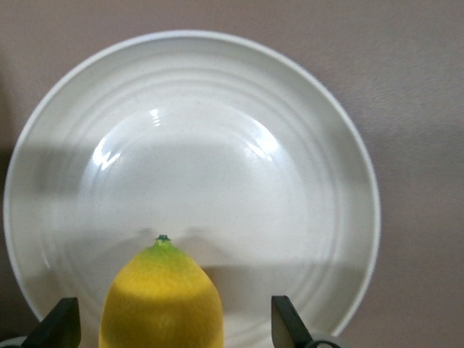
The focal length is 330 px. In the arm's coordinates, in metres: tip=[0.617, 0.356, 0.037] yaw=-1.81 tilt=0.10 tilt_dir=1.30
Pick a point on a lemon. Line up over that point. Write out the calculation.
Lemon: at (163, 317)
Where the gripper would land: (176, 301)
Error right in the image ≈ -0.002 m
Error up in the image ≈ 0.006 m, after correcting for the viewing angle (in raw pixels, the point is below the landing spot)
Image right, in the arm's axes = (cos(yaw), sin(yaw)) = (cos(-1.81), sin(-1.81)) = (-0.237, -0.972)
Image up, in the arm's axes = (-sin(yaw), cos(yaw)) = (0.972, -0.237)
Move = error right × image right + error up × image up = -0.002 × (-0.237, -0.972) + 0.006 × (0.972, -0.237) = (0.006, 0.001) m
New position = tip + move = (0.617, 0.356) + (0.006, 0.001) = (0.623, 0.357) m
Distance to move = √(0.006² + 0.001²) = 0.006 m
Already lined up (within 0.02 m)? 0.006 < 0.02, so yes
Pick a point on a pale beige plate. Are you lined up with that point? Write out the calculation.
Pale beige plate: at (204, 173)
Where the gripper would land: (176, 301)
Error right in the image ≈ 0.012 m
Error up in the image ≈ 0.063 m
Image right, in the arm's axes = (cos(yaw), sin(yaw)) = (cos(-1.81), sin(-1.81)) = (-0.237, -0.972)
Image up, in the arm's axes = (-sin(yaw), cos(yaw)) = (0.972, -0.237)
Move = error right × image right + error up × image up = 0.012 × (-0.237, -0.972) + 0.063 × (0.972, -0.237) = (0.058, -0.027) m
New position = tip + move = (0.617, 0.356) + (0.058, -0.027) = (0.675, 0.329) m
Distance to move = √(0.058² + (-0.027)²) = 0.064 m
Lined up (within 0.02 m)? 0.064 ≥ 0.02, so no
